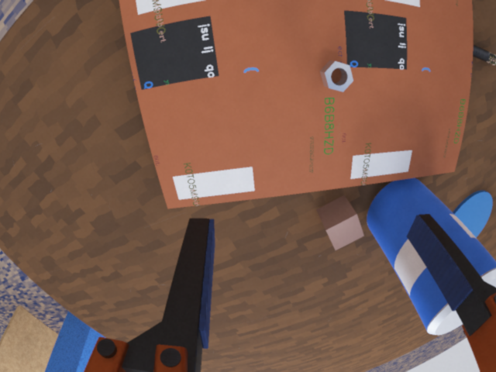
- Fingertips to the book, what's the distance? [inches]
= 3.2
- Are my fingertips within 7 inches of the nut?
= Yes.
- Please say distance from gripper finger tip until the can. [inches]
= 4.4
- What translation, sideways and vertical only, points the jaws at the battery? [inches]
= right 6.9, then up 3.7
